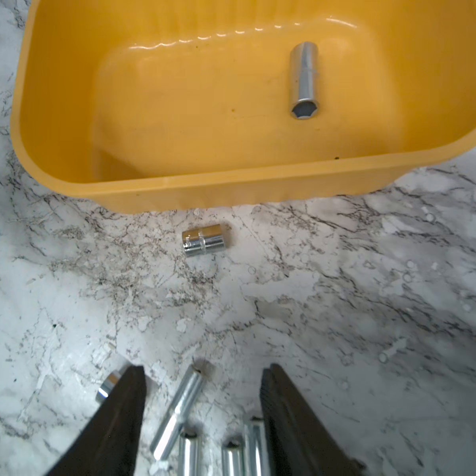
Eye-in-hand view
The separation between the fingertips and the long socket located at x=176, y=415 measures 77 mm.
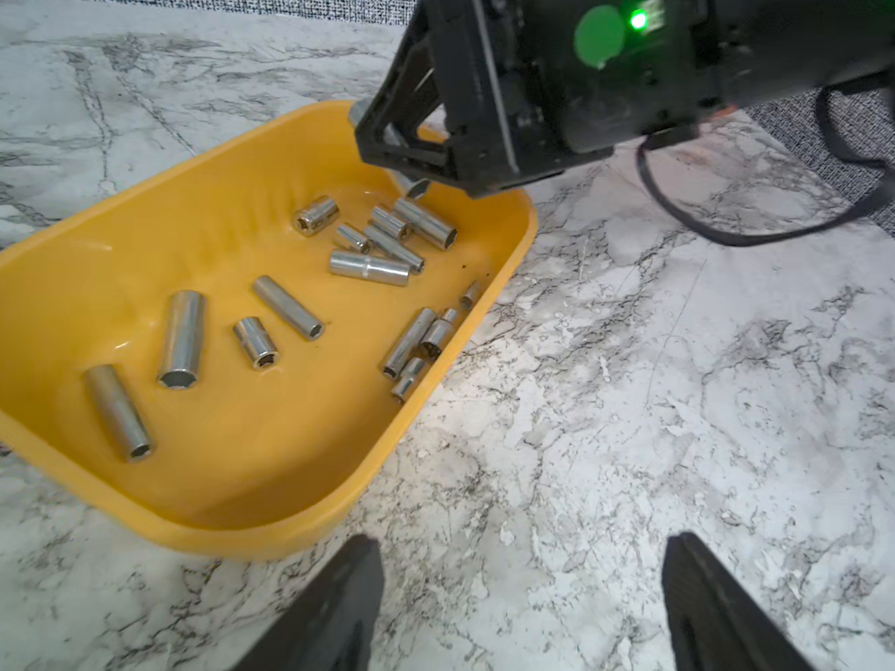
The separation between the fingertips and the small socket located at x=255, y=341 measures 186 mm.
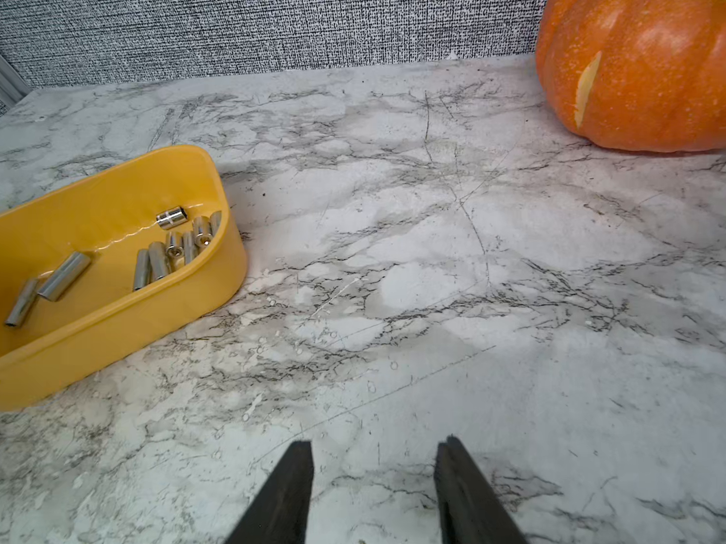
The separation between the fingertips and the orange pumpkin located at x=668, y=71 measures 318 mm.
